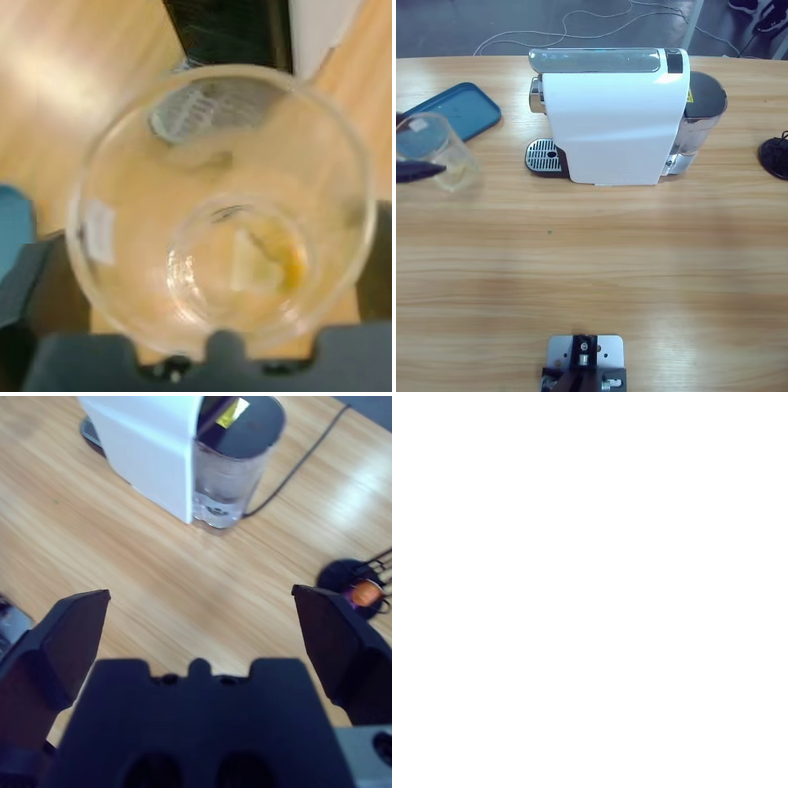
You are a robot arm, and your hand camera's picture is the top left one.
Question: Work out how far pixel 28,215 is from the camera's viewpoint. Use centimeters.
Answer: 34.8 centimeters

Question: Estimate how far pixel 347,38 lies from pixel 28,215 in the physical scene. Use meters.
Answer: 0.298 meters

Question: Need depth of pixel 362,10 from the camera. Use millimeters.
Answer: 341 millimeters

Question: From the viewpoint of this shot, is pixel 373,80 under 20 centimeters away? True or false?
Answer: False

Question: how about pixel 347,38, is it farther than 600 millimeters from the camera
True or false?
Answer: False

